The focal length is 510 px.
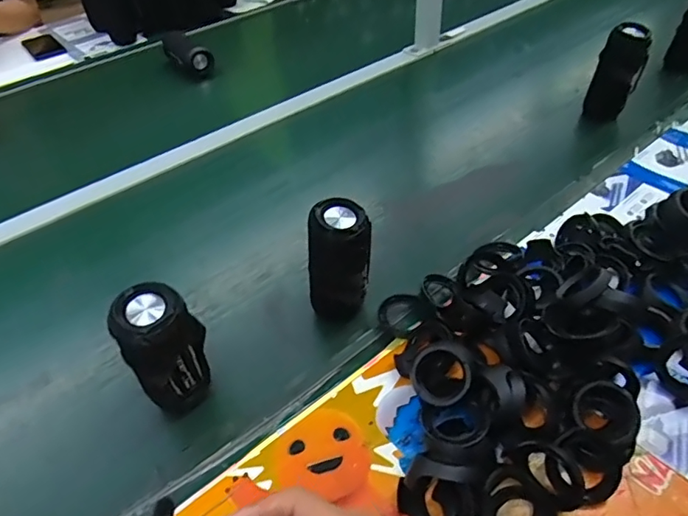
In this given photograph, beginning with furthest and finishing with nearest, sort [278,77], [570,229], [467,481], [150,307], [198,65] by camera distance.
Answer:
[278,77] → [198,65] → [570,229] → [150,307] → [467,481]

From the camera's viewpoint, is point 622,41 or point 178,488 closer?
point 178,488

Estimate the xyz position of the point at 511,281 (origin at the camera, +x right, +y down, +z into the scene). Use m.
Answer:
(0.184, 0.026, 0.566)

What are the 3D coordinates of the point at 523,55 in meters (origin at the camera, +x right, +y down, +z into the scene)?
(0.376, -0.425, 1.080)

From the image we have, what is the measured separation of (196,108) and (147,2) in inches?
16.06

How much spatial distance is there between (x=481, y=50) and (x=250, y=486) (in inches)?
39.94

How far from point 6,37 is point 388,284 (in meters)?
1.274

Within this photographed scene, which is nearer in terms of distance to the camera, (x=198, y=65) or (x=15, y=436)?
(x=15, y=436)

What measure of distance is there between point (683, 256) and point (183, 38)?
43.36 inches

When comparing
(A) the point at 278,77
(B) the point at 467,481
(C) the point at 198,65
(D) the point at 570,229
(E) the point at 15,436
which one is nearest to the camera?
(B) the point at 467,481

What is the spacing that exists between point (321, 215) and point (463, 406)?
0.234 m

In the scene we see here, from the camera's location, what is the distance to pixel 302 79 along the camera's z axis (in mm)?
1770

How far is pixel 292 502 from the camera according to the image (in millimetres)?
337

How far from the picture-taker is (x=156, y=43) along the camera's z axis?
1187mm

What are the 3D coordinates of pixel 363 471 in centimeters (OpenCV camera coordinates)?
(1.8, 19.6, 47.1)

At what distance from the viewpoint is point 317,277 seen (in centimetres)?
56.8

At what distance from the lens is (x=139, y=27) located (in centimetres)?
138.5

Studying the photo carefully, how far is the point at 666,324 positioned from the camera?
1.784 feet

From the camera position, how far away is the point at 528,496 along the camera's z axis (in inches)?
16.62

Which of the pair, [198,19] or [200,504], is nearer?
[200,504]

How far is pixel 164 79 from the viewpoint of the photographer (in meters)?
1.160

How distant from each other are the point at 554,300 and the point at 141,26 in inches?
52.35

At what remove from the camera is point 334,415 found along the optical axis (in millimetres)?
515
